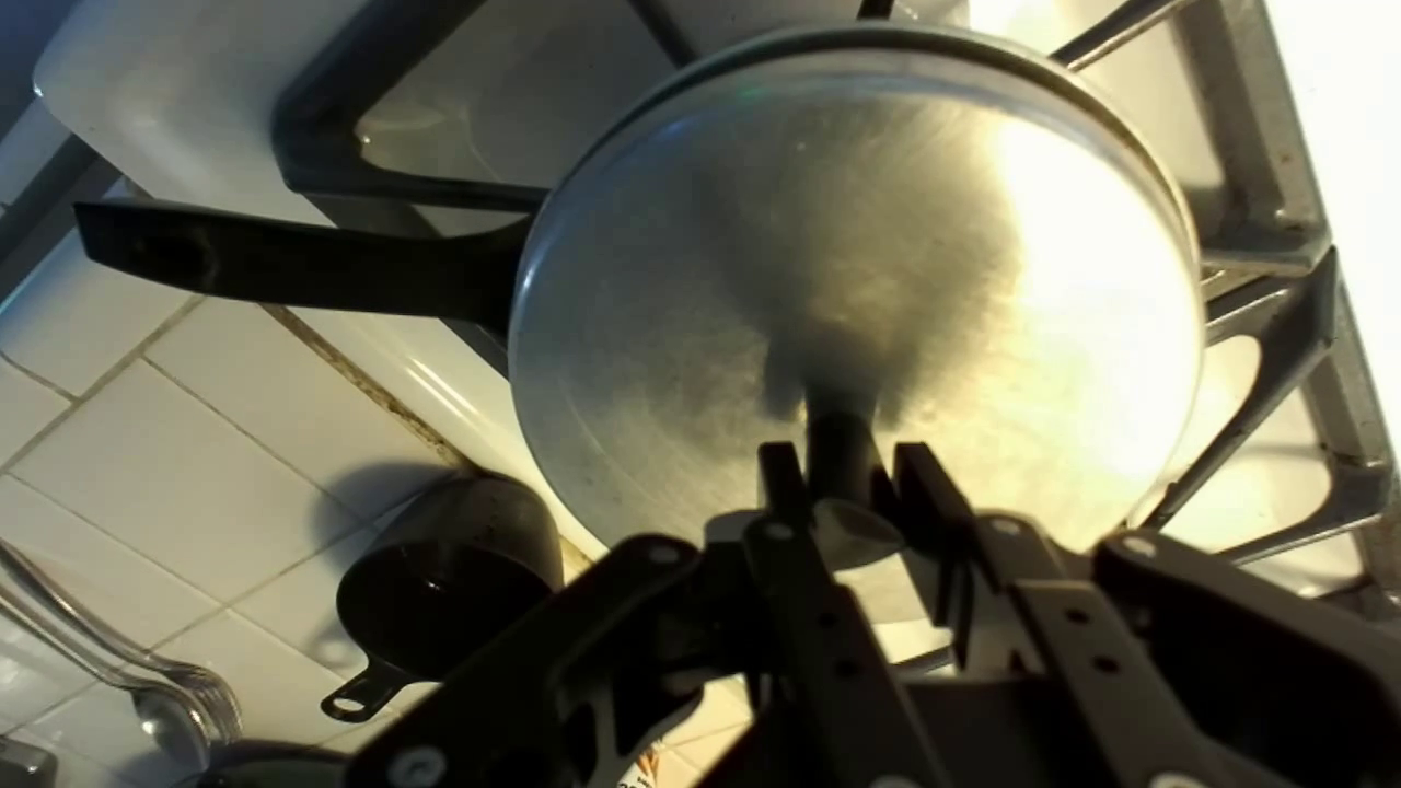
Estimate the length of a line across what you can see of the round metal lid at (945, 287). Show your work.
Physical span ≈ 13.3 cm
Opposite edges: (519, 282), (1196, 291)
Span in pixels = sqrt((1196 - 519)^2 + (291 - 282)^2) = 677 px
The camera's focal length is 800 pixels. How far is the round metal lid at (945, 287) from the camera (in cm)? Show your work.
Distance = focal length * physical span / span in pixels = 800 * 13.3 / 677 = 15.7 cm
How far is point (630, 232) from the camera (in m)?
0.156
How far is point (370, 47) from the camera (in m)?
0.234
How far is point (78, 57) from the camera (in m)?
0.242
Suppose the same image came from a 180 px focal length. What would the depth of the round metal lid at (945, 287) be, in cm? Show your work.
Distance = focal length * physical span / span in pixels = 180 * 13.3 / 677 = 3.5 cm
